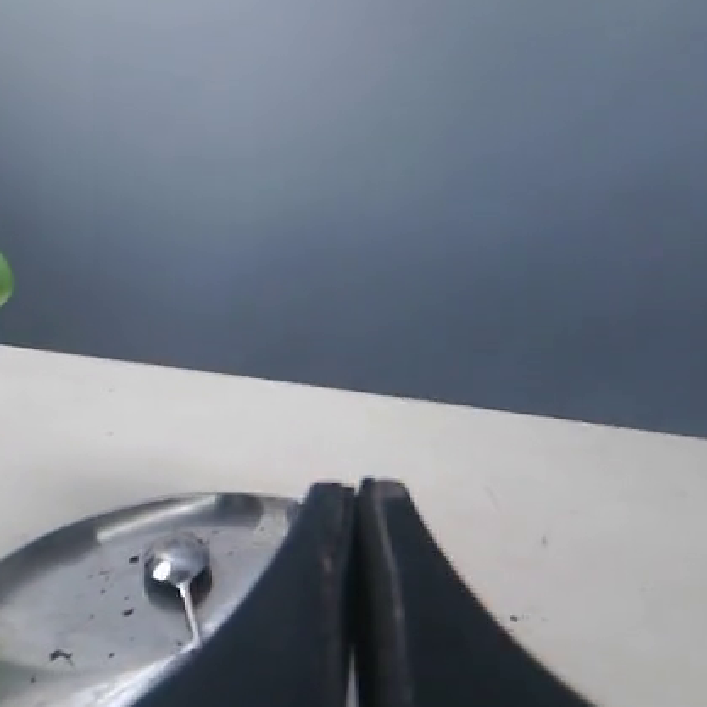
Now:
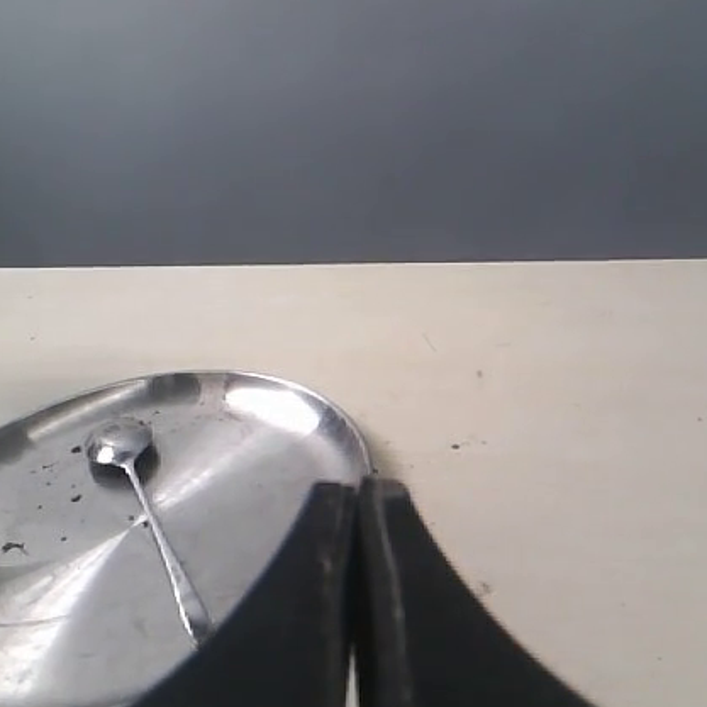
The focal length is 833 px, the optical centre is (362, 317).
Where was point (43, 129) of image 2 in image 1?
[144, 230]
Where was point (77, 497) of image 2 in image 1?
[129, 611]
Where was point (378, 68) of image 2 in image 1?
[469, 214]
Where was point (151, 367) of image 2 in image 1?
[217, 482]
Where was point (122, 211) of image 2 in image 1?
[204, 314]
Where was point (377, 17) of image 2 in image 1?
[473, 167]
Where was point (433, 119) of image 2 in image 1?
[516, 267]
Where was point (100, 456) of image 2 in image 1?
[157, 572]
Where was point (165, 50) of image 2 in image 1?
[269, 172]
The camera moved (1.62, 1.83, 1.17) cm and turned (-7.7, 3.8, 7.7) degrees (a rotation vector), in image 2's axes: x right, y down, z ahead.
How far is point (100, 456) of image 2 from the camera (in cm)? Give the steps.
Same point in image 1: (157, 572)
Lens distortion: small
Without the rotation = (157, 572) rotated by (7.7, -3.8, -7.7) degrees = (134, 485)
Parallax in x = 134 − 100 = 34 px
Pixels from centre = 134 − 362 = -228 px
Depth = (focal length × move right − pixels from centre × move ahead) / parallax = (833 × 1.62 − (-228) × 1.17) / 34 = (1349.46 − (-266.76)) / 34 = 1616.22 / 34 = 47.5 cm
